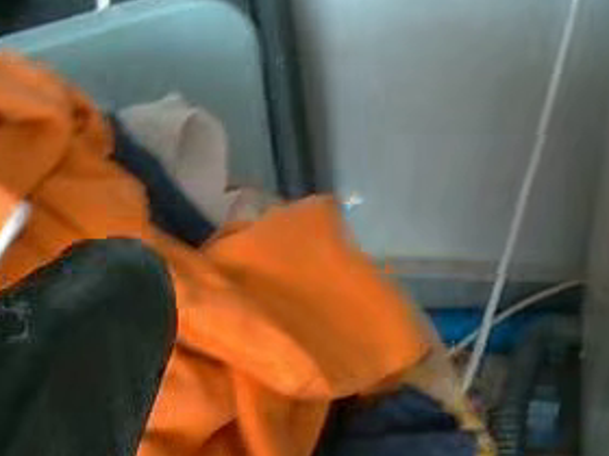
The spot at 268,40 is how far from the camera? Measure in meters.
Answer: I'd say 0.897m.
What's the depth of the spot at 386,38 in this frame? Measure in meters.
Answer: 0.919m or so.
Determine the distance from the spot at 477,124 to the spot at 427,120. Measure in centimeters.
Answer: I get 5.5cm.
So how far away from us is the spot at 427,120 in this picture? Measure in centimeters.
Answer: 97.6cm, roughly.
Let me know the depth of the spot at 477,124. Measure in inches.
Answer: Somewhere near 38.1in.
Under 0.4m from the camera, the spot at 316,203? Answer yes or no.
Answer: yes
